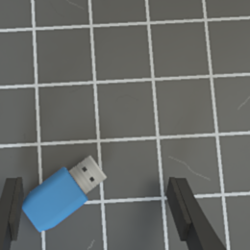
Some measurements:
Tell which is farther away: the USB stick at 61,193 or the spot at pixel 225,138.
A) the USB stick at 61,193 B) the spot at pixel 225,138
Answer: B
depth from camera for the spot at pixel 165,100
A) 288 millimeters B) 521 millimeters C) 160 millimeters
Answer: C
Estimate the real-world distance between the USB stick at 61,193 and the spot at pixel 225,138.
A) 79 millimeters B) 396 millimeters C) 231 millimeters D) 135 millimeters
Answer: A
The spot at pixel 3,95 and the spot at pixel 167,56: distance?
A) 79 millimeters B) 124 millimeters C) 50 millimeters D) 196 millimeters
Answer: A
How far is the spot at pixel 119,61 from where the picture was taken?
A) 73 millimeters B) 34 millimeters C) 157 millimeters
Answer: C
